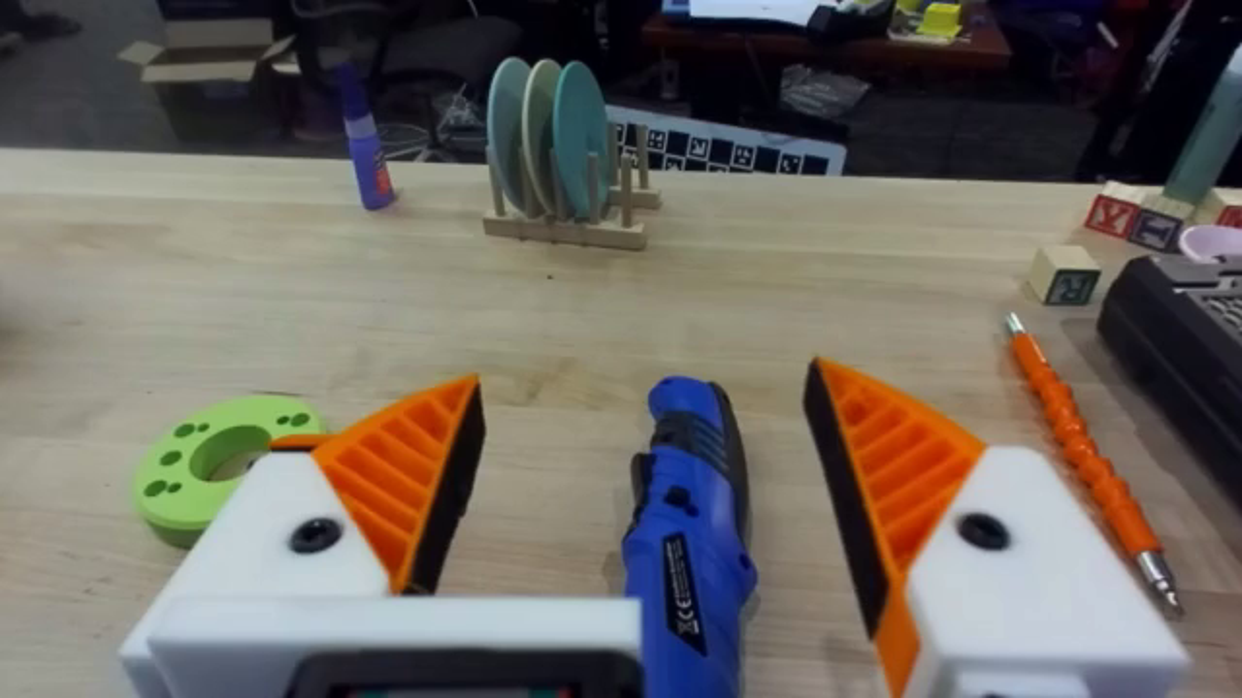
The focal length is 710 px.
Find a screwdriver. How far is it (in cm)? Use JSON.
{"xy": [684, 524], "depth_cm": 29.6}
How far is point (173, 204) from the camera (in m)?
0.606
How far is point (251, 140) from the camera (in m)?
3.055
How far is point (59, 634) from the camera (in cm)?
30.3
